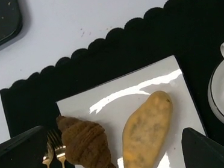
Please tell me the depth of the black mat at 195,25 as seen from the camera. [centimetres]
Approx. 37.2 centimetres
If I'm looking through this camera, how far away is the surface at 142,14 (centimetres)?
Approx. 42.3 centimetres
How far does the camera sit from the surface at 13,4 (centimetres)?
Approx. 53.5 centimetres
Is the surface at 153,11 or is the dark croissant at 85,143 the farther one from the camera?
The surface at 153,11
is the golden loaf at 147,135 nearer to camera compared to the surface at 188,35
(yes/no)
Yes
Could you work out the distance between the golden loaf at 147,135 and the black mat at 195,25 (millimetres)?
Approx. 190 millimetres
